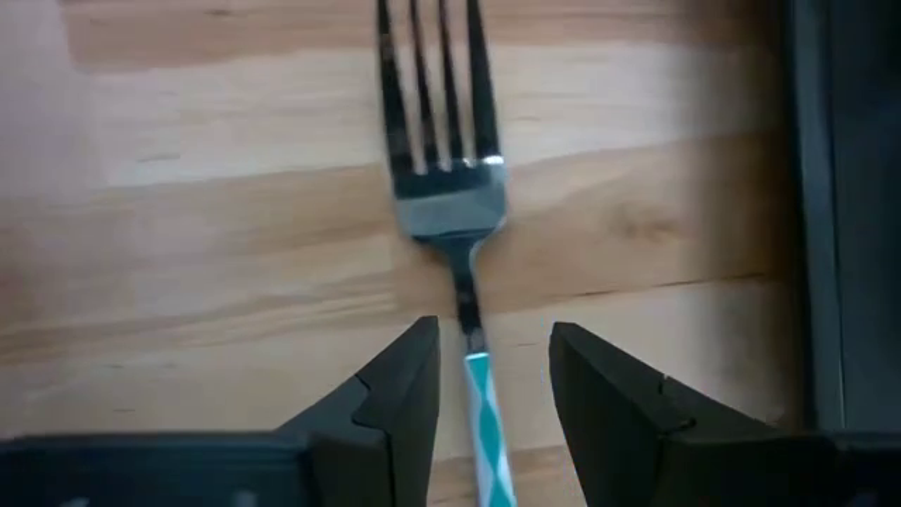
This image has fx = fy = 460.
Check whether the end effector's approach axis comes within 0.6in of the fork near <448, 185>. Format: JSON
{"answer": false}
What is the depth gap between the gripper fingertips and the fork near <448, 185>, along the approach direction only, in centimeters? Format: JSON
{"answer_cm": 1.9}
